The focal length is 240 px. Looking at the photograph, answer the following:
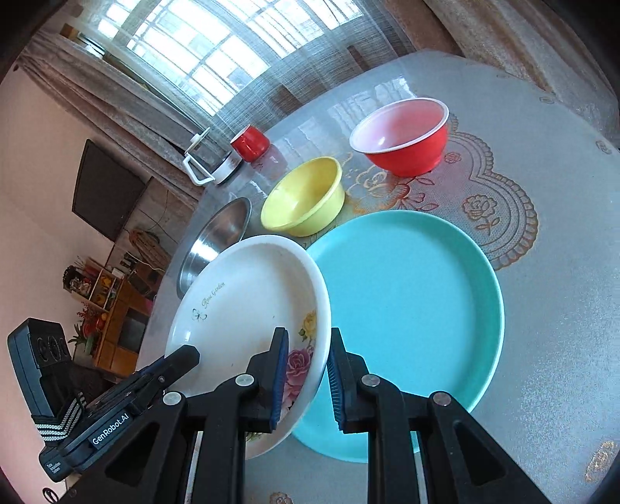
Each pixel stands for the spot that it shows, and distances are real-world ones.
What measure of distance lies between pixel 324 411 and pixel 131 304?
9.685ft

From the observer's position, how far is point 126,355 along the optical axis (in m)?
2.031

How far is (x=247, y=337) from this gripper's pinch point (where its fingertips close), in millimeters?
54

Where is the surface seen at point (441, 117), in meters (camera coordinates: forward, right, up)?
(0.172, 0.137, 0.154)

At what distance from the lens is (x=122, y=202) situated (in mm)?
1357

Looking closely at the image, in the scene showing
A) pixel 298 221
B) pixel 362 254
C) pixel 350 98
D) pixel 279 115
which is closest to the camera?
pixel 362 254

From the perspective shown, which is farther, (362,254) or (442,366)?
(362,254)

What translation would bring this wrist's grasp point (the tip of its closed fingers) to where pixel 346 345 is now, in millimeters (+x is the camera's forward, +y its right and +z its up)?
(52, 32, -22)

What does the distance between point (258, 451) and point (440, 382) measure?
116 millimetres

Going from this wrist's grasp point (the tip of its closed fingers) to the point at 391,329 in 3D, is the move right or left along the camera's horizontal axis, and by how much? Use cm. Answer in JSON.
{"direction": "right", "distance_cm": 6.3}

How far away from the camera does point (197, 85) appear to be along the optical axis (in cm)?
83.9

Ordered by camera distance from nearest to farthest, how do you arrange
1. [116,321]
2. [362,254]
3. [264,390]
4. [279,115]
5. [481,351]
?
[264,390] < [481,351] < [362,254] < [279,115] < [116,321]

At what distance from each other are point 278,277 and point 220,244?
0.839 ft

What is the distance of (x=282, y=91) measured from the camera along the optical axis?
84.3cm

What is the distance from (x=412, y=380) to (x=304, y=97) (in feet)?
3.603

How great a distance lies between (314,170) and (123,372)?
9.421 feet

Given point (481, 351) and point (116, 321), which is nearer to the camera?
point (481, 351)

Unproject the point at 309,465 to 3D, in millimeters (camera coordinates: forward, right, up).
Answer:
(141, 4, -151)

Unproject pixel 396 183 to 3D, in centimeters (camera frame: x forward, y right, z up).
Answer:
(23.7, 10.2, 9.7)

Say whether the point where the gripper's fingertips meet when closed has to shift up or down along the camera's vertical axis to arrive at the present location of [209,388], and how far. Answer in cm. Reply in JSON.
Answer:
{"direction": "down", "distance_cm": 5.1}

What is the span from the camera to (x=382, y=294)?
0.184m

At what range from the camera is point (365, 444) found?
128 millimetres

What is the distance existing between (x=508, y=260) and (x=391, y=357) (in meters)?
0.115

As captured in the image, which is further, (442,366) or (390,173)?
(390,173)

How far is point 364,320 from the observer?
0.596ft

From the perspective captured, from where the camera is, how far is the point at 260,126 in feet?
3.151

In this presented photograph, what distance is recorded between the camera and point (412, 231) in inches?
7.39
